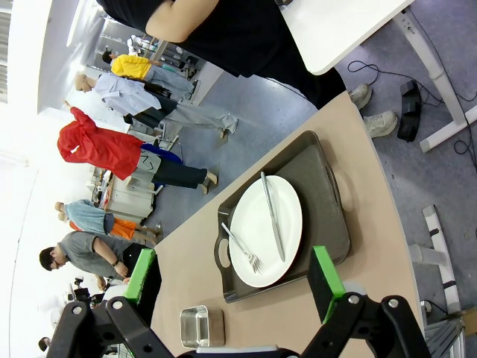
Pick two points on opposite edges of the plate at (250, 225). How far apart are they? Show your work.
True size ≈ 25.3 cm
Edges: (260, 286), (271, 176)
Apparent size = √((271 - 260)² + (286 - 176)²) = 111 px
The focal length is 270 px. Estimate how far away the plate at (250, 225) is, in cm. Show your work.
Depth = focal length · true size / apparent size = 270 · 25.3 / 111 = 61.5 cm
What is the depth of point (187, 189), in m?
3.43
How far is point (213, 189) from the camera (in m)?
2.78
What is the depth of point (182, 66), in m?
4.36
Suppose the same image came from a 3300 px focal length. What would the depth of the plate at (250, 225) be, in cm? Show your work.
Depth = focal length · true size / apparent size = 3300 · 25.3 / 111 = 752.2 cm
